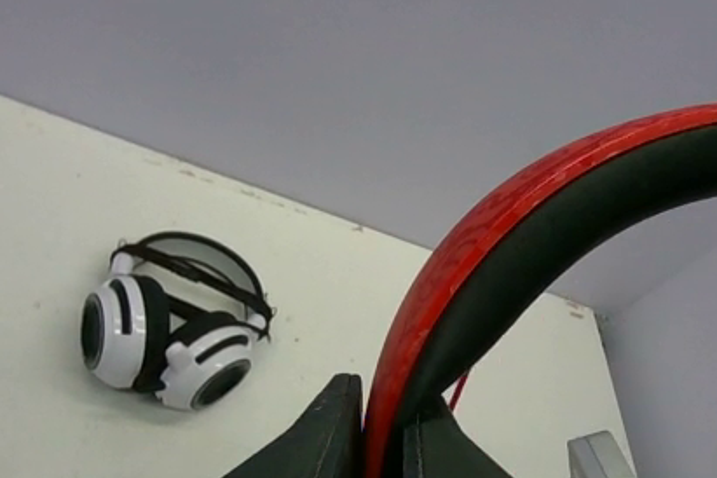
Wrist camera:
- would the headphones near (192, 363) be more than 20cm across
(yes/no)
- no
